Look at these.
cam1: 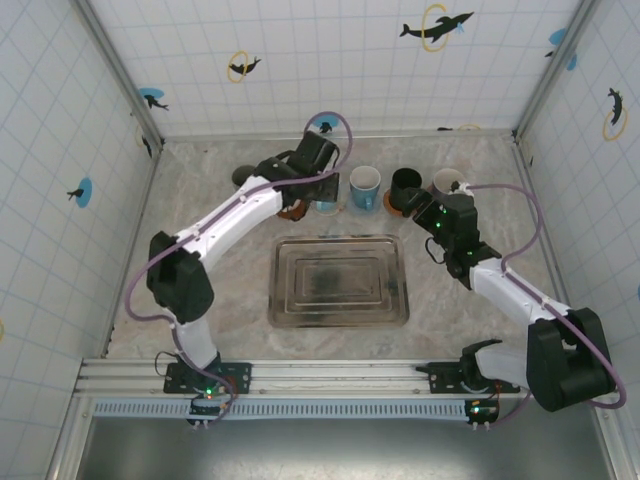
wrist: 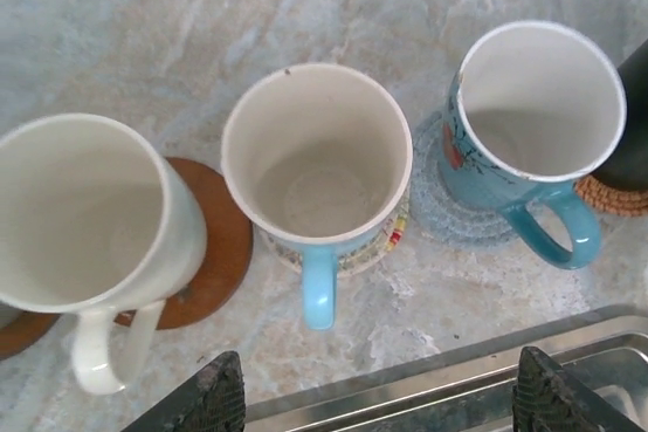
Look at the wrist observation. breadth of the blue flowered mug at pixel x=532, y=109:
78 mm
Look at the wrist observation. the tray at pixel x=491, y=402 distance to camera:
284 mm
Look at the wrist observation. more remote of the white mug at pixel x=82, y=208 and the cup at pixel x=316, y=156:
the cup
